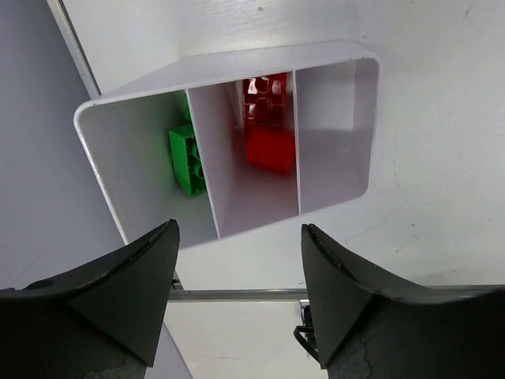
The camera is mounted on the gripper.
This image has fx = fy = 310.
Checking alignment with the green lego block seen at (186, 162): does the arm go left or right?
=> left
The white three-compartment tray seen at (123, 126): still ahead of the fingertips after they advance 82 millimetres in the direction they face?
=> no
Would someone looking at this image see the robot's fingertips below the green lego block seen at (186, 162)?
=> yes
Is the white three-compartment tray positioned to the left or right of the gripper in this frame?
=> left
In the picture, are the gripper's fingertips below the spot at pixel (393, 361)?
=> no
